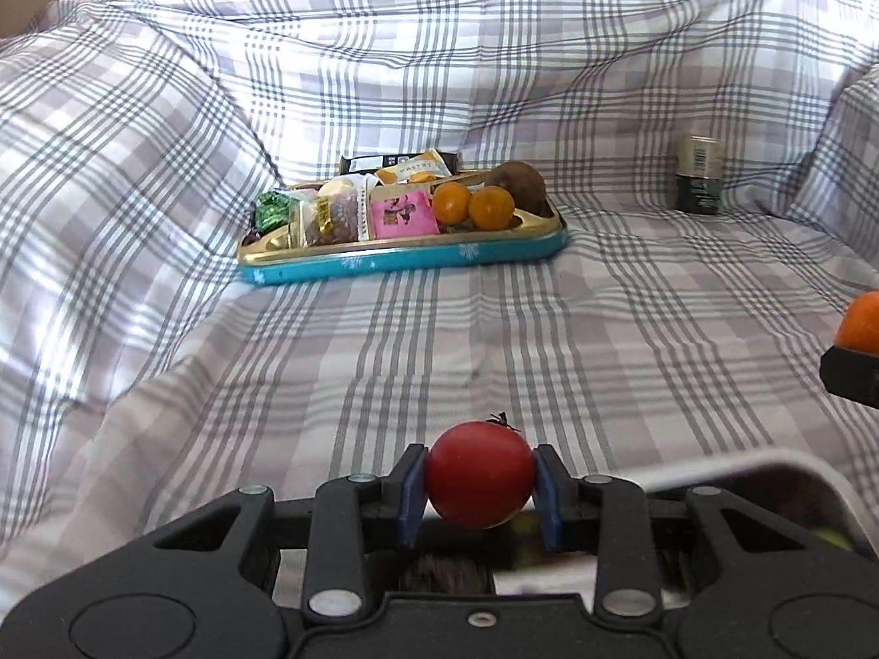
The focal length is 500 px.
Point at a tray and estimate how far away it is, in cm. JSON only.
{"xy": [273, 259], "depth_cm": 40.6}
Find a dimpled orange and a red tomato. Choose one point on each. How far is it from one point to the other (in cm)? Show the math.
Dimpled orange: pixel (877, 325), depth ≈ 14.8 cm
Red tomato: pixel (480, 466), depth ≈ 13.4 cm
Gap across the image ≈ 15.7 cm
Depth gap = 14.8 - 13.4 = 1.4 cm
Total distance = √(gap across the image² + depth gap²) = √(15.7² + 1.4²) = 15.8 cm
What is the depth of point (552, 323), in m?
0.352
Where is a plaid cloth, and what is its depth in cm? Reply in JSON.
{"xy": [65, 307], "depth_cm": 27.7}
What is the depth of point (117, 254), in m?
0.334
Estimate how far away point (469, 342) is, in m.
0.336
